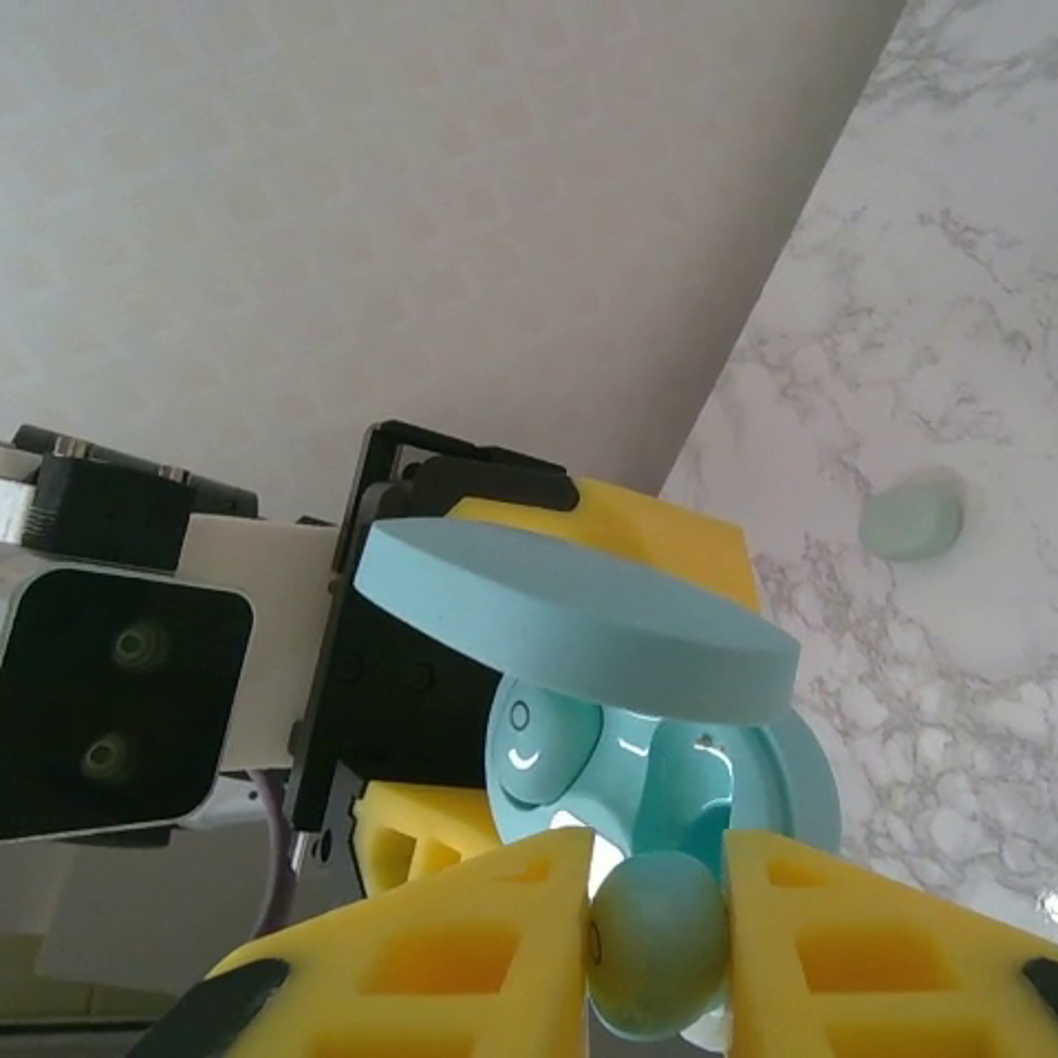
I want a half-size crop that includes the loose pale green pebble-like earbud seen at 913,521. Which half do I discard, right or left?
[a] left
[b] right

a

For someone standing behind the camera and looking the same way, is the loose pale green pebble-like earbud seen at 913,521 to their right or left?
[a] left
[b] right

b

